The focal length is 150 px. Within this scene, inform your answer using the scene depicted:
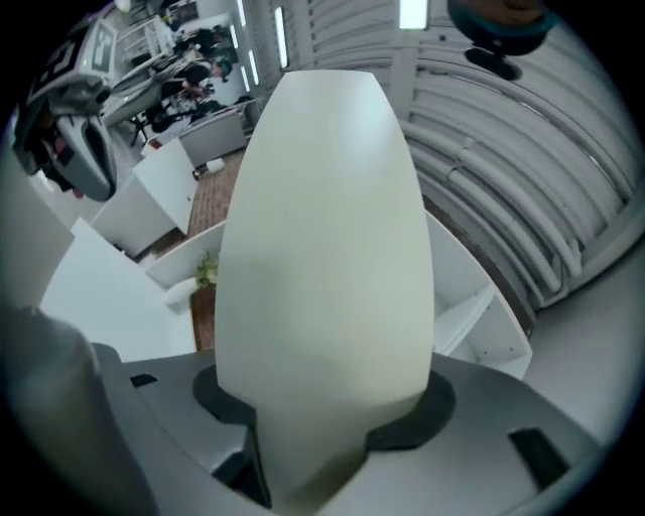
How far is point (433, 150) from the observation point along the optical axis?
102.4 cm

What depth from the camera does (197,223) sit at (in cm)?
100.0

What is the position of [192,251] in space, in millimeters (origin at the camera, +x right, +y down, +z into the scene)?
(-547, -25, 525)

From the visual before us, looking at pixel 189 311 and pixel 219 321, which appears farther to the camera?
pixel 189 311

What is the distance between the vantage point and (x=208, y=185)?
4.341 feet

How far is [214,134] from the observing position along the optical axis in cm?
143.7

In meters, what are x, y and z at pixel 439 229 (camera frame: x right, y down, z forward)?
(0.437, -0.105, 0.481)

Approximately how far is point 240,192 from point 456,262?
0.671 m

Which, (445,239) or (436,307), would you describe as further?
(436,307)

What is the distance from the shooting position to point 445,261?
0.502 metres

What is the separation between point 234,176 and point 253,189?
1.803 meters

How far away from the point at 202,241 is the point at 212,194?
41.83 inches

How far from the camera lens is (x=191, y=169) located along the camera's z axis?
4.399 feet

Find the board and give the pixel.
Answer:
(328, 232)

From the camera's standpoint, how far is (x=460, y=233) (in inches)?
35.56

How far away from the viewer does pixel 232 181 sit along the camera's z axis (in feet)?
4.301

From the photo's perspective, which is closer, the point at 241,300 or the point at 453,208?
the point at 241,300

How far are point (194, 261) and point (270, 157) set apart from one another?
0.745m
